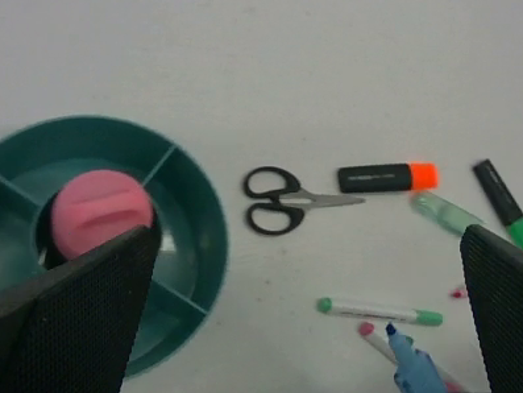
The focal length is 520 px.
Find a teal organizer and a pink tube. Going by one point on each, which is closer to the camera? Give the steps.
Teal organizer: pixel (206, 238), depth ~ 34.6 cm
Pink tube: pixel (99, 211), depth ~ 22.0 cm
Depths: 22.0 < 34.6
Answer: pink tube
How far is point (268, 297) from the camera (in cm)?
41.0
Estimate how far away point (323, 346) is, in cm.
41.9
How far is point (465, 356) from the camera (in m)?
0.479
